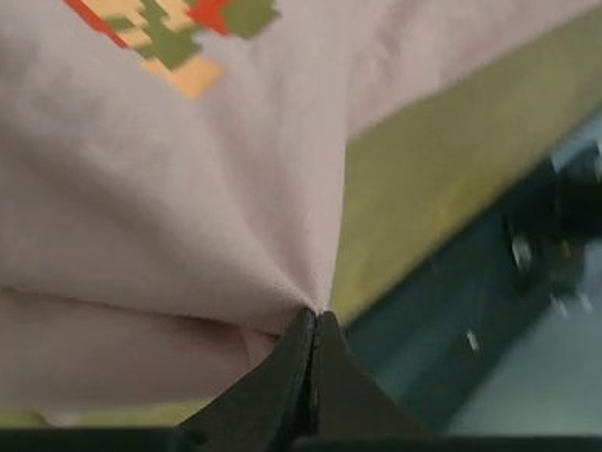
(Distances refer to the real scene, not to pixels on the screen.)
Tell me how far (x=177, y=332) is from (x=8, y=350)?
7.2cm

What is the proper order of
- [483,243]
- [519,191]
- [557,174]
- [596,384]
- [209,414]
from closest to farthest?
[209,414] < [483,243] < [519,191] < [557,174] < [596,384]

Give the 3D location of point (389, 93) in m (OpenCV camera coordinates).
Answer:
(0.052, -0.077, 0.352)

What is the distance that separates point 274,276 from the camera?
15.8 centimetres

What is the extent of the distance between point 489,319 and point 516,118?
0.17 metres

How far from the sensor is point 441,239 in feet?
1.43

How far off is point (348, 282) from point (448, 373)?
134 mm

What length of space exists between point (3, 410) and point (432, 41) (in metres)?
0.29

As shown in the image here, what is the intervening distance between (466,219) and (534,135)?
0.13 metres

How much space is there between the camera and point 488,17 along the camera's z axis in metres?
0.37

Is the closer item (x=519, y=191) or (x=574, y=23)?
(x=519, y=191)

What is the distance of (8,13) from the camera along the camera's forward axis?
0.662ft

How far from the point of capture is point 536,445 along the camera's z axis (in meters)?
0.03

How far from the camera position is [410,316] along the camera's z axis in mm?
412

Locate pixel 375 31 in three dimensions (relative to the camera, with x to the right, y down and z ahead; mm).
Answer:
(43, -112, 350)

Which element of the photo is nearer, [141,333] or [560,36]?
[141,333]

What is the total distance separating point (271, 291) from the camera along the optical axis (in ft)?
0.51

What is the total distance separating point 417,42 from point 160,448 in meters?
0.35

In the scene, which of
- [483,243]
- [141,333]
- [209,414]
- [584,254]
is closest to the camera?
[209,414]

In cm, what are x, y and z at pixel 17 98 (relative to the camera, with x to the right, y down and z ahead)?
(-8.7, -3.9, 19.3)

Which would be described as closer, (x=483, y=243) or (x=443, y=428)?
(x=443, y=428)

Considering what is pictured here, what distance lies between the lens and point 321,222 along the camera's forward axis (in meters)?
0.18

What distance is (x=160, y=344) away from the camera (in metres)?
0.18
